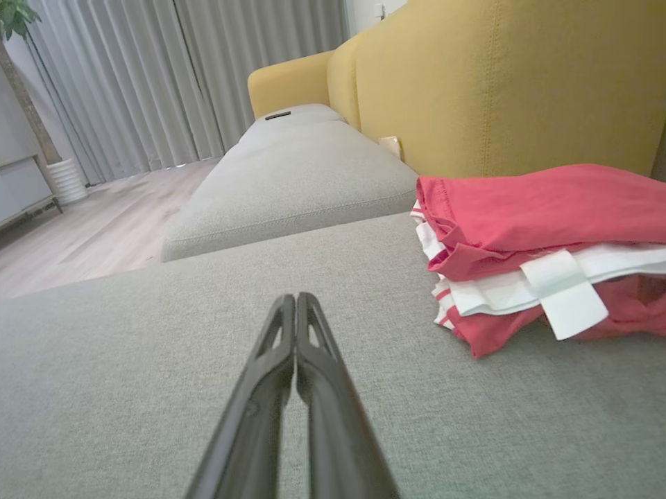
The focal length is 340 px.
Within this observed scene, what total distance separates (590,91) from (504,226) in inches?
17.36

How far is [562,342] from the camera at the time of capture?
220 millimetres

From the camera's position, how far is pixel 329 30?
3349 mm

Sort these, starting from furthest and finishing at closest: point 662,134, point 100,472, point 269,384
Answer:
point 662,134 > point 100,472 > point 269,384

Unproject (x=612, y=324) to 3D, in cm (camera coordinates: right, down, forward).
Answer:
(15.9, 4.3, 20.6)

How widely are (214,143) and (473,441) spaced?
390.6 cm

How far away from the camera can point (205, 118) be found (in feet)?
11.513

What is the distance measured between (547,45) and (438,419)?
1.753ft

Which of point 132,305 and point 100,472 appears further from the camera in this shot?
point 132,305

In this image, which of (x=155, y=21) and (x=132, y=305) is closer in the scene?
(x=132, y=305)

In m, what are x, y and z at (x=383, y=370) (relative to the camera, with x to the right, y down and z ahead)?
(0.032, 0.076, 0.214)

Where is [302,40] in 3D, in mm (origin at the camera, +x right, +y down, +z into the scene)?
(-299, -1973, 3352)

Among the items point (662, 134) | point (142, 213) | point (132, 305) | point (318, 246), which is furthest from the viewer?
point (142, 213)

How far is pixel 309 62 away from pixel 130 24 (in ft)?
6.210

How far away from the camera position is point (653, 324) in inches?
7.98

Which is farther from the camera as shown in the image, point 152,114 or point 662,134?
point 152,114

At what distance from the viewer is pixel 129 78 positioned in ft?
10.714

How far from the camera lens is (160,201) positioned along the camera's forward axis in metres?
2.348

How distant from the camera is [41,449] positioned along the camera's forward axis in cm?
18.6

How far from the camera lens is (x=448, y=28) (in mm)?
591

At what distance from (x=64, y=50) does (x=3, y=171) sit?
171.1 centimetres

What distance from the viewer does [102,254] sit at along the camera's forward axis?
1.584m

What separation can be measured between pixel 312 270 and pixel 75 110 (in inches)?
166.81
